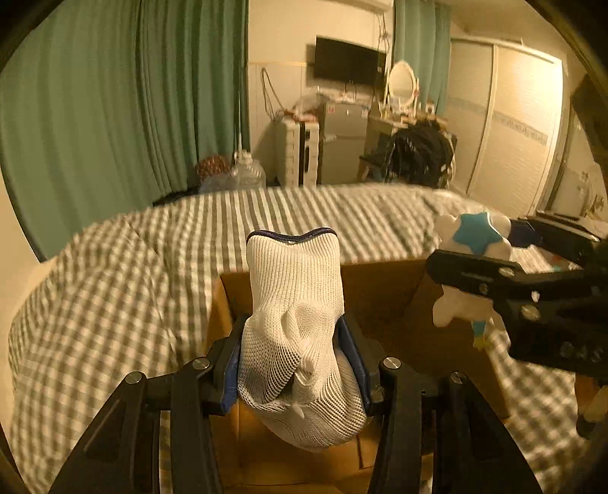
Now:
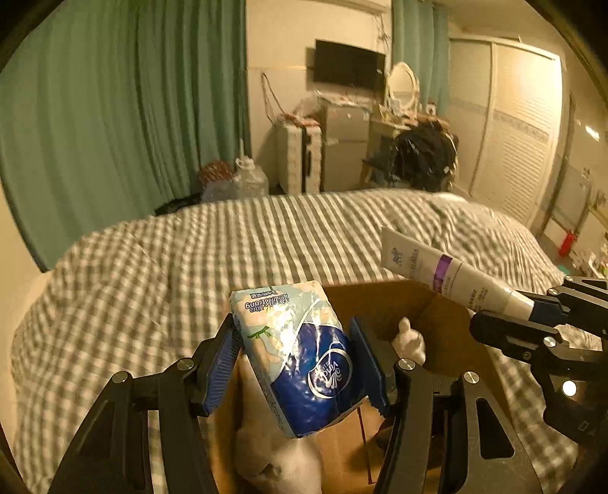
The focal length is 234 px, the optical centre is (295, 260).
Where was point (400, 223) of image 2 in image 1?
[393, 217]
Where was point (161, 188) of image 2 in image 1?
[159, 182]
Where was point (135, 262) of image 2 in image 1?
[132, 248]
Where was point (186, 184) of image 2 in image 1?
[184, 178]
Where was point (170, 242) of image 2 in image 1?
[167, 230]
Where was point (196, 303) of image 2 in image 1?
[192, 286]
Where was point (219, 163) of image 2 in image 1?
[217, 158]
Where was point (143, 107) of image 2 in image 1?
[143, 101]
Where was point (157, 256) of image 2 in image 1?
[154, 242]
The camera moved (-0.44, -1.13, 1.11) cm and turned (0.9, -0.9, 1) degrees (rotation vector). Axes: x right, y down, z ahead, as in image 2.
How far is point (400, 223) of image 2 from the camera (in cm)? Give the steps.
Match in image 1: (393, 217)
Lens distortion: too large to triangulate
Depth ≈ 38.6 cm
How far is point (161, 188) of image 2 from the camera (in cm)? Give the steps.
Match in image 1: (159, 182)
Lens distortion: too large to triangulate
Depth ≈ 180.8 cm
